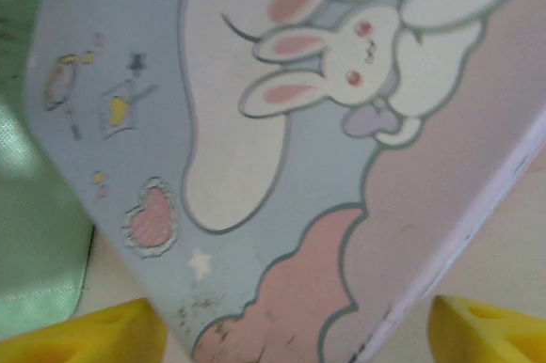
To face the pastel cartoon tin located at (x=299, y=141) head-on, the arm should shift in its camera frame up.
